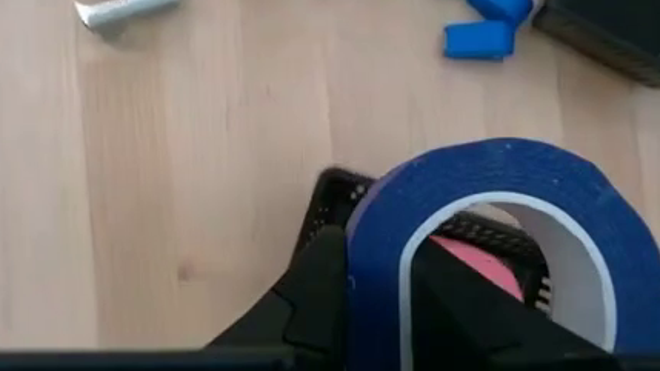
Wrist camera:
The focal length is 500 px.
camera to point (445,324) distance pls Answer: ~7 centimeters
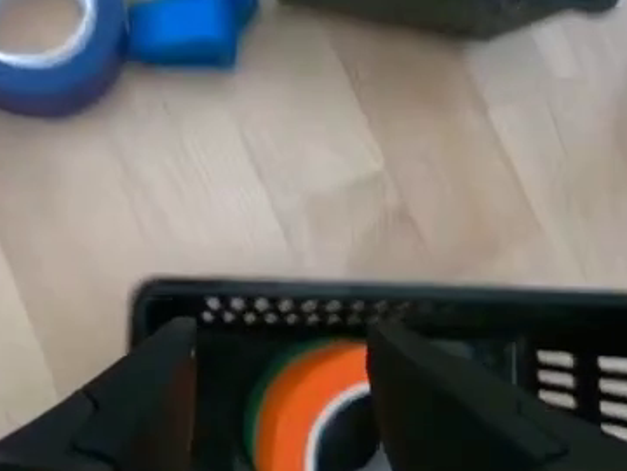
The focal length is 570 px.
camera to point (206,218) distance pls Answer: ~20 centimeters
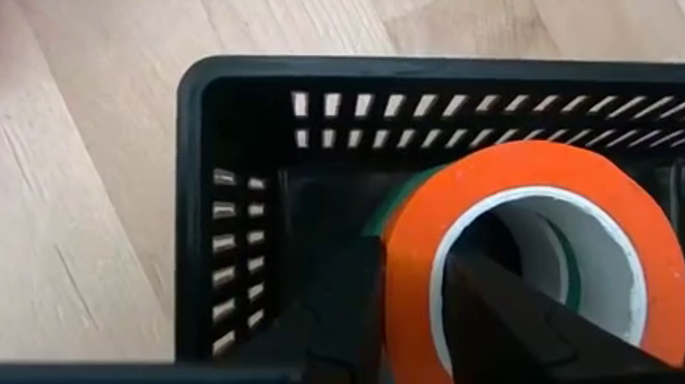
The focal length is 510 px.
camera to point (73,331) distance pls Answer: ~14 centimeters
